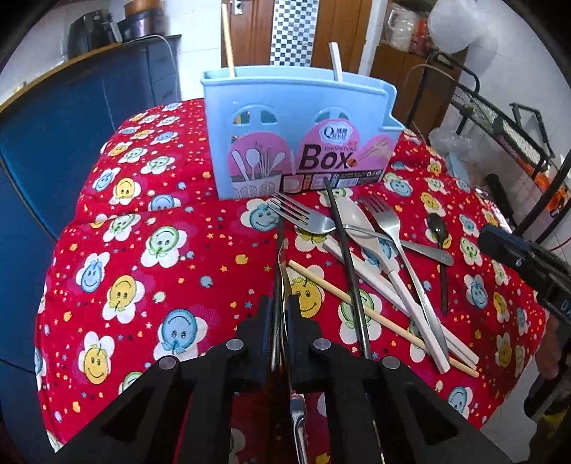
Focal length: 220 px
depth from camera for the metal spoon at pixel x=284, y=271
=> It's roughly 14.5 cm from the lens.
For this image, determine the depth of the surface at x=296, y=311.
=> I'd say 10.3 cm.
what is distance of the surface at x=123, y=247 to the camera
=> About 15.2 cm from the camera.
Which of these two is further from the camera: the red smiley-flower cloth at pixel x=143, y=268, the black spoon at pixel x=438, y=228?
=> It would be the black spoon.
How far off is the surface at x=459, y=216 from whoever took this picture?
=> Depth: 20.7 cm.
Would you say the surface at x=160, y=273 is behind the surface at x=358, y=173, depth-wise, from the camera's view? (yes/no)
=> No
